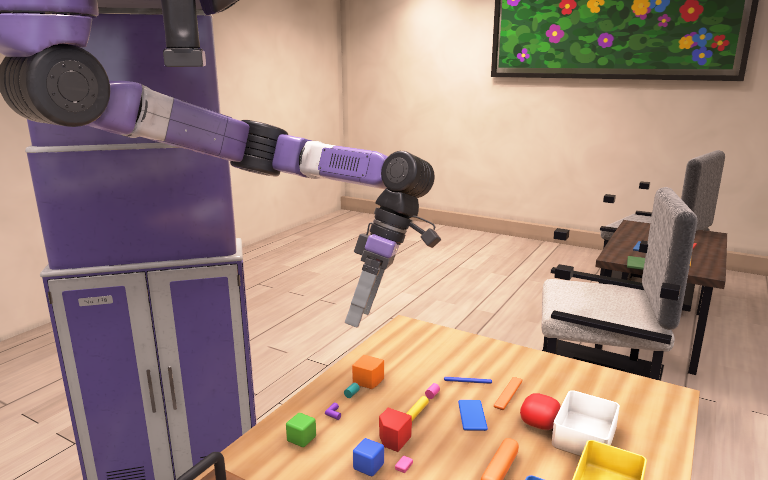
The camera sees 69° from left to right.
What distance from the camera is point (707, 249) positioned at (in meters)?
2.95

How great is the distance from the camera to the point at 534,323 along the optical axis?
3266 mm

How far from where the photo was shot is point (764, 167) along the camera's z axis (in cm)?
386.5

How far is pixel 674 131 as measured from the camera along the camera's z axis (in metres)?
4.08

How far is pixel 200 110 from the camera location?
3.295 ft

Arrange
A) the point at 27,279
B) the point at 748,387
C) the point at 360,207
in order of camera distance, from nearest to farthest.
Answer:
the point at 748,387 < the point at 27,279 < the point at 360,207

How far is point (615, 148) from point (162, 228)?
12.334ft

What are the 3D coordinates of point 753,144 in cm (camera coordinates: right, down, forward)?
(253.7, -65.6, 386.2)

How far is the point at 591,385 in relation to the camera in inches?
45.58

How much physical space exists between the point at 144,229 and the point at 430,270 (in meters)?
2.80

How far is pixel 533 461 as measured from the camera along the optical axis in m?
0.94

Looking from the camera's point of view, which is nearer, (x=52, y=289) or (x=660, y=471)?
(x=660, y=471)

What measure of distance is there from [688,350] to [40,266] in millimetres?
3589

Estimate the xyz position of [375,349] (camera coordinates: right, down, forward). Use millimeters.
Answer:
(-20, 253, 1302)

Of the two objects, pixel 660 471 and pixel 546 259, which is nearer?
pixel 660 471

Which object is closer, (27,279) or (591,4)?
(27,279)

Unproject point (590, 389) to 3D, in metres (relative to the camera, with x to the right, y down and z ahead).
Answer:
(0.420, 0.304, 1.144)

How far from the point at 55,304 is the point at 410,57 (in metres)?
4.10

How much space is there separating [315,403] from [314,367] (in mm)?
1750

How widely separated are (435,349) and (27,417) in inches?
81.20

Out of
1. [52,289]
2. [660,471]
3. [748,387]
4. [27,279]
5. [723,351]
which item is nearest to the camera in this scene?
[660,471]

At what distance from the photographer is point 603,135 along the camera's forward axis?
433.8cm

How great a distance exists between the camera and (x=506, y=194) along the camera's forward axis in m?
4.87
